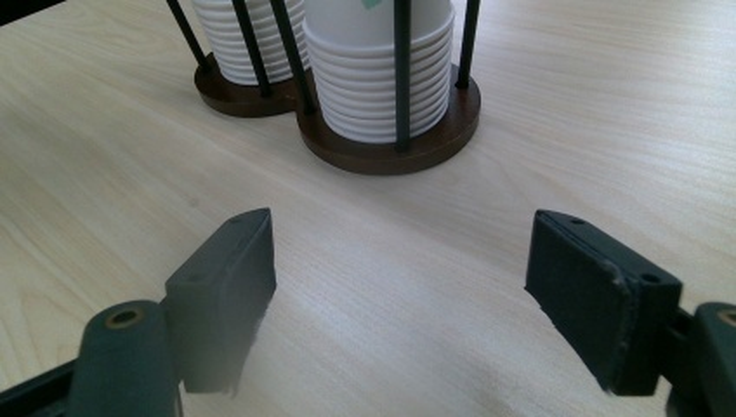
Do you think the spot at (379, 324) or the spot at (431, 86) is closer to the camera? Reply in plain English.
Of the spot at (379, 324) and the spot at (431, 86), the one in front from the camera's view is the spot at (379, 324).
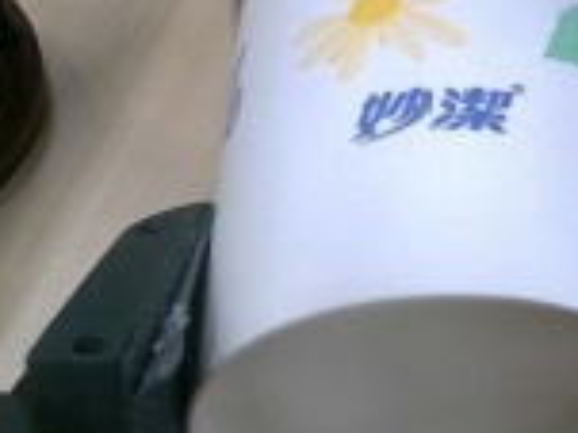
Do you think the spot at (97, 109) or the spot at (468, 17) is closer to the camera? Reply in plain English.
Of the spot at (97, 109) and the spot at (468, 17), the one in front from the camera's view is the spot at (468, 17).
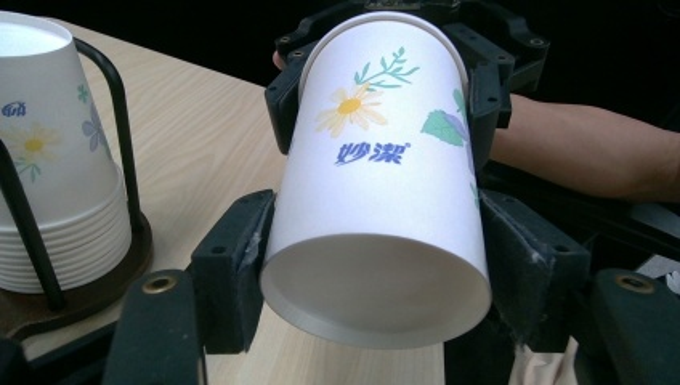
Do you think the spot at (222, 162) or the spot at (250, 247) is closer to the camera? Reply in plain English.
Of the spot at (222, 162) and the spot at (250, 247), the one in front from the camera's view is the spot at (250, 247).
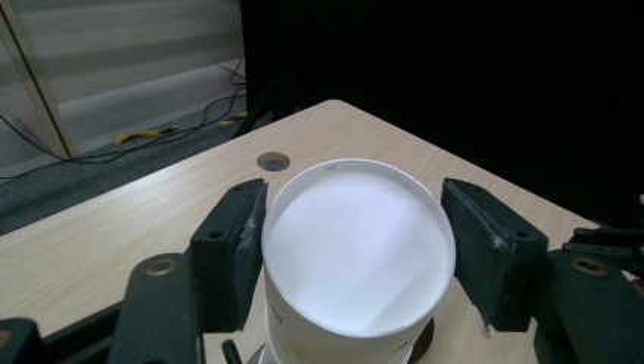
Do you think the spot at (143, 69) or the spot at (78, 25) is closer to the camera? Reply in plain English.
Of the spot at (143, 69) and the spot at (78, 25), the one in front from the camera's view is the spot at (78, 25).
